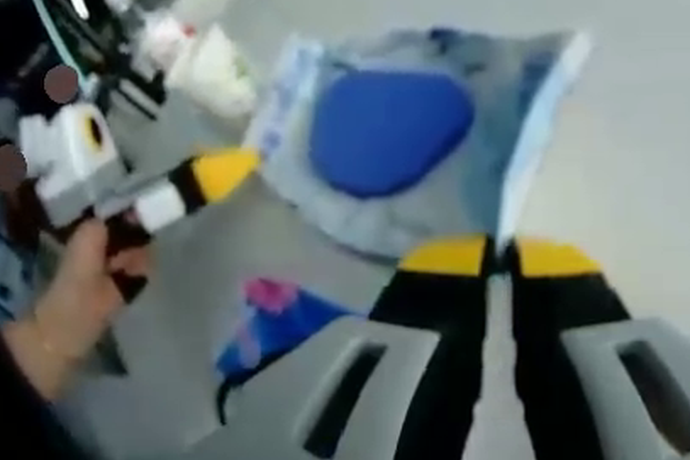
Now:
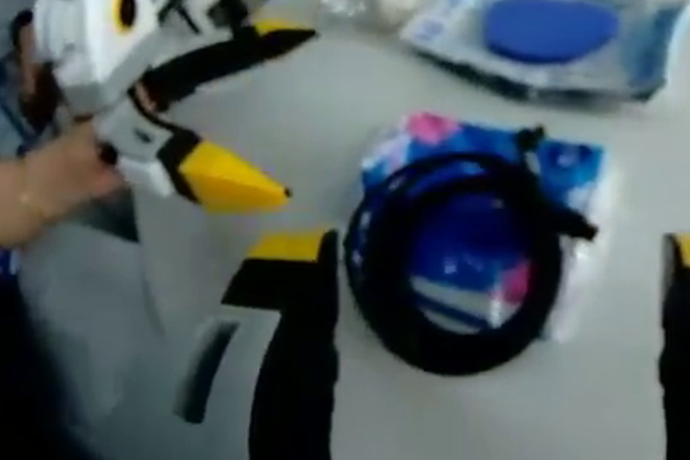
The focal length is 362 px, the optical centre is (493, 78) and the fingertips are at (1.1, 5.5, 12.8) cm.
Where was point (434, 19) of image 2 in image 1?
[271, 126]
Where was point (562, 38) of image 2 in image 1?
[396, 146]
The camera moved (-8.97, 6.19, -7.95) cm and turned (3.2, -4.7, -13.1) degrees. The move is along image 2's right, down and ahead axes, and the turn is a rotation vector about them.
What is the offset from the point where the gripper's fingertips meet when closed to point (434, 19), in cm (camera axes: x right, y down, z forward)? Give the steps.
Same point in image 1: (271, 126)
Lens distortion: too large to triangulate
Depth: about 30.3 cm
Right of the camera = (x - centre x) * depth / focal length = (434 - 493) * 30.3 / 362 = -4.9 cm
Down from the camera = (y - centre y) * depth / focal length = (19 - 78) * 30.3 / 362 = -4.9 cm
From the fingertips = (right, down, depth) - fingertips = (-4.9, -4.9, 30.3) - (1.1, 5.5, 12.8) = (-6.0, -10.4, 17.5) cm
Between the fingers? no
